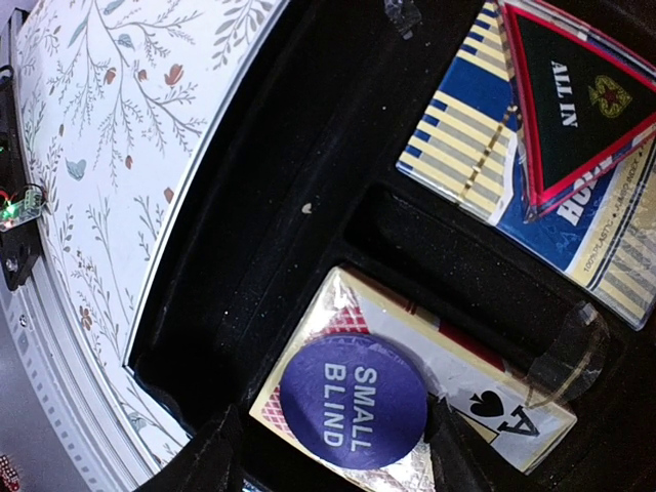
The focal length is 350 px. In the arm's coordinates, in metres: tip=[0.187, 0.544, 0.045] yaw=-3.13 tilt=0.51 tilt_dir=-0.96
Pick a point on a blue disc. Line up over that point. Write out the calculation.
Blue disc: pixel (354, 403)
Spot straight below the gripper: (337, 417)
Offset right in the picture ≈ 0.005 m
Offset up in the picture ≈ 0.005 m
Picture right, in the arm's axes = (cos(yaw), sin(yaw)) = (cos(-3.13), sin(-3.13)) = (-1.000, -0.012)
Picture up, in the arm's axes = (-sin(yaw), cos(yaw)) = (0.012, -1.000)
Move = offset right * picture right + offset up * picture up = 0.005 * (-1.000, -0.012) + 0.005 * (0.012, -1.000) = (-0.005, -0.005) m
Target = tip + move = (0.187, 0.544) + (-0.005, -0.005) = (0.182, 0.539) m
Distance to move = sqrt((-0.005)^2 + (-0.005)^2) = 0.007 m
Lined up already (within 0.02 m)? 0.007 < 0.02, so yes
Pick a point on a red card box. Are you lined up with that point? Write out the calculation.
Red card box: pixel (482, 405)
Spot straight below the gripper: (337, 417)
Offset right in the picture ≈ 0.043 m
Offset up in the picture ≈ 0.005 m
Picture right, in the arm's axes = (cos(yaw), sin(yaw)) = (cos(-3.13), sin(-3.13)) = (-1.000, -0.012)
Picture up, in the arm's axes = (-sin(yaw), cos(yaw)) = (0.012, -1.000)
Move = offset right * picture right + offset up * picture up = 0.043 * (-1.000, -0.012) + 0.005 * (0.012, -1.000) = (-0.043, -0.006) m
Target = tip + move = (0.187, 0.544) + (-0.043, -0.006) = (0.144, 0.538) m
Distance to move = sqrt((-0.043)^2 + (-0.006)^2) = 0.043 m
Lined up (within 0.02 m)? 0.043 >= 0.02, so no
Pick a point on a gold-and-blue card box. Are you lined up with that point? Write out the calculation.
Gold-and-blue card box: pixel (482, 154)
Spot straight below the gripper: (337, 417)
Offset right in the picture ≈ 0.041 m
Offset up in the picture ≈ 0.076 m
Picture right, in the arm's axes = (cos(yaw), sin(yaw)) = (cos(-3.13), sin(-3.13)) = (-1.000, -0.012)
Picture up, in the arm's axes = (-sin(yaw), cos(yaw)) = (0.012, -1.000)
Move = offset right * picture right + offset up * picture up = 0.041 * (-1.000, -0.012) + 0.076 * (0.012, -1.000) = (-0.040, -0.076) m
Target = tip + move = (0.187, 0.544) + (-0.040, -0.076) = (0.147, 0.468) m
Distance to move = sqrt((-0.040)^2 + (-0.076)^2) = 0.086 m
Lined up (within 0.02 m)? 0.086 >= 0.02, so no
